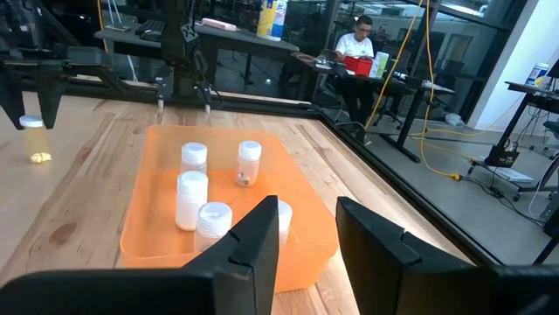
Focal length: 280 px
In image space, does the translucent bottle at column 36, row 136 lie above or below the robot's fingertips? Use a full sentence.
In the picture, the translucent bottle at column 36, row 136 is above the robot's fingertips.
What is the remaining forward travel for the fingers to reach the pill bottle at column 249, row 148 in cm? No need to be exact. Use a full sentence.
Measured along the approach axis, the fingertips are short of the pill bottle at column 249, row 148 by 29 centimeters.
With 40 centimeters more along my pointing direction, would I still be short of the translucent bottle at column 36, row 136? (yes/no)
no
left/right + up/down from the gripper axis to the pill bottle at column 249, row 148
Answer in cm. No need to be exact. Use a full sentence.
To line the gripper up with the pill bottle at column 249, row 148 in its own frame, it should move 6 centimeters to the left and 7 centimeters down.
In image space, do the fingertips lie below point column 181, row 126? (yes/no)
Yes.
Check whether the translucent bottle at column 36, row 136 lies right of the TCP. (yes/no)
no
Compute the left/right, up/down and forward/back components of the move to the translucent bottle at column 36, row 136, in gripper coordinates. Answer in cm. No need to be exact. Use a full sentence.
The TCP reaches the translucent bottle at column 36, row 136 after a tool-frame translation of 33 centimeters to the left, 4 centimeters down and 25 centimeters forward.
